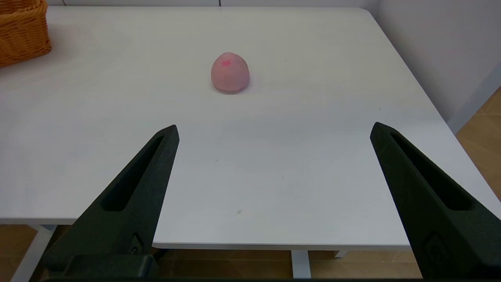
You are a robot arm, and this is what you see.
is the pale pink peach over 0.1 m wide
True or false?
False
Of the two, the basket and the pale pink peach, which is closest to the camera?
The pale pink peach
How far off is the basket near (25,42) from the pale pink peach near (230,75)? No need to be exact.
0.39 m
